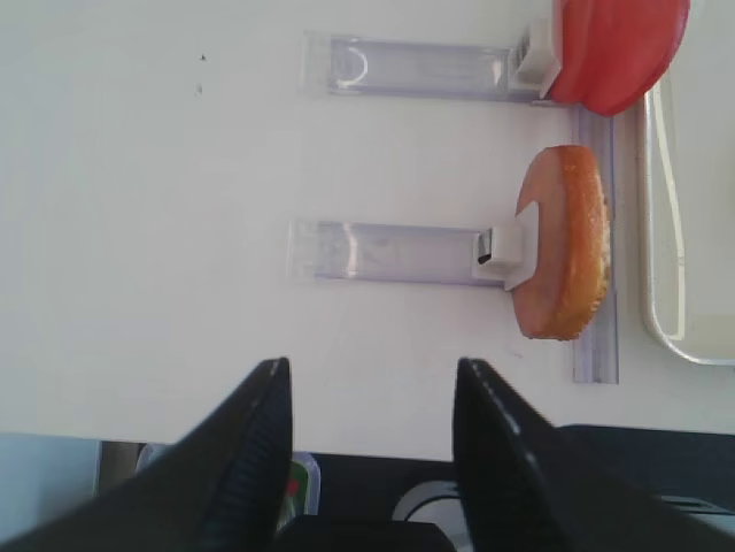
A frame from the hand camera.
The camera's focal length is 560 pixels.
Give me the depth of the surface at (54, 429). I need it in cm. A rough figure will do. 31 centimetres.
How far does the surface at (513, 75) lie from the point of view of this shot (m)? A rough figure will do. 0.34 metres.
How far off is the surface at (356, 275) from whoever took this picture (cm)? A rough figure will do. 32 centimetres.
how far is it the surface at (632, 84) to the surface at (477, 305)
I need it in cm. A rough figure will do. 14 centimetres.
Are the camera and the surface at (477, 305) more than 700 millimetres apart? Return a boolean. False
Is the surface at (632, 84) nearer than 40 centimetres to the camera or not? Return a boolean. True
